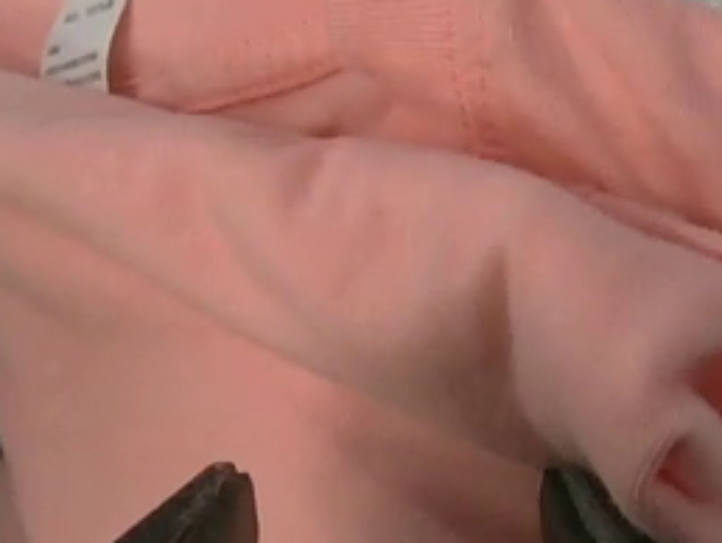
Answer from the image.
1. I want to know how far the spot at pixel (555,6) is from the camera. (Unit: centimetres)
14.3
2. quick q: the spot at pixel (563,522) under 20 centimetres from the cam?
yep
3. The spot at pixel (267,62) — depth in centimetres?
18.1
